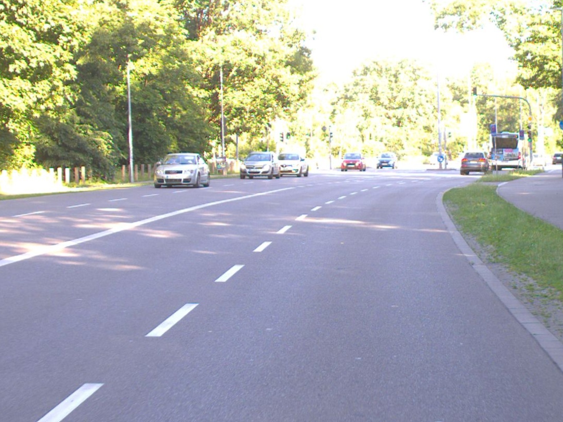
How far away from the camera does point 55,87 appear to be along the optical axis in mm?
64825

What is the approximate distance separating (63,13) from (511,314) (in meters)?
46.4

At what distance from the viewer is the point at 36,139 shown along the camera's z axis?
254 ft

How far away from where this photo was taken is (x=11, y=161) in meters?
75.1

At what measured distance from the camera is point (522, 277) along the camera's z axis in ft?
73.0

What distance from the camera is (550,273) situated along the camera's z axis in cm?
2252

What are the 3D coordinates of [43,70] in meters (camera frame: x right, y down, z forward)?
(-8.23, -4.84, 61.83)

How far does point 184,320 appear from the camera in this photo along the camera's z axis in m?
16.4

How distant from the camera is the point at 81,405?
11.0 metres

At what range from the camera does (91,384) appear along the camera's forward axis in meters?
11.8

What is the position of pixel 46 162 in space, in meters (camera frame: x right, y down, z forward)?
(-9.99, -2.07, 76.27)

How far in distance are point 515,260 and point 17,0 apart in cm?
3761

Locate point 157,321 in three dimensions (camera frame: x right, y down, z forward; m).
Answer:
(-1.14, 1.00, 16.44)

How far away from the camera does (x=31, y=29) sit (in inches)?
2380
